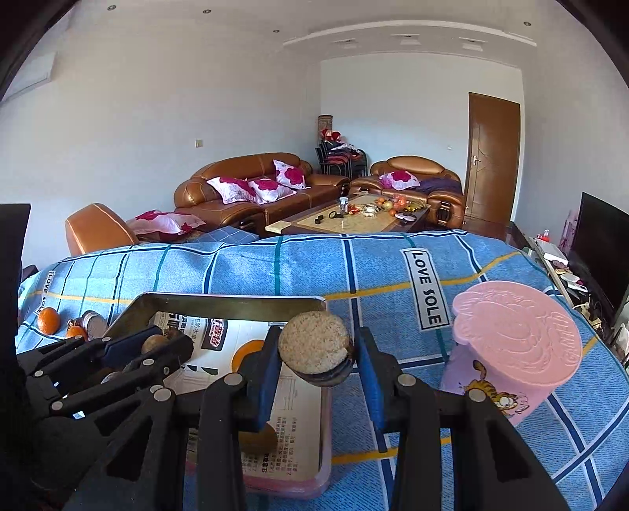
Tell me the distance between the camera and the spot at (515,338). Roughly 10 centimetres.
Which is farther from the spot the photo was taken from, the spot at (251,227) or the spot at (273,139)? The spot at (273,139) is the farther one.
Say the depth of the spot at (254,373). 8 centimetres or so.
